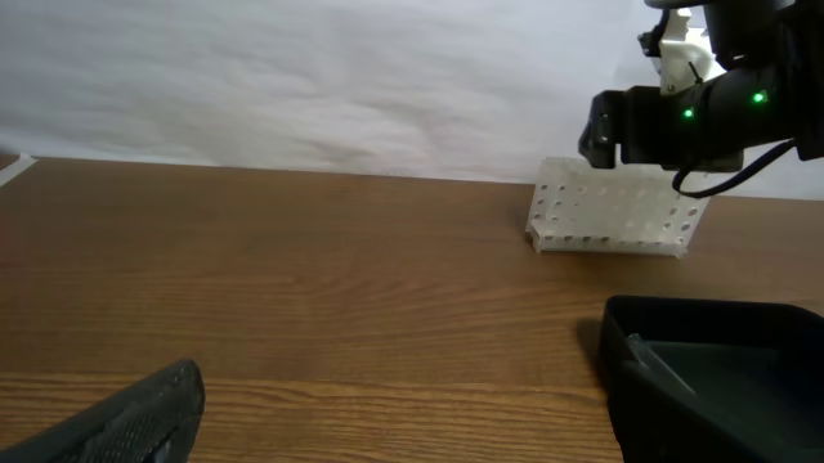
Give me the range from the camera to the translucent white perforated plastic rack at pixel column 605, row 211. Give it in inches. 18.0
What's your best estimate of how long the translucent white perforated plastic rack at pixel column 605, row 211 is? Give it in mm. 188
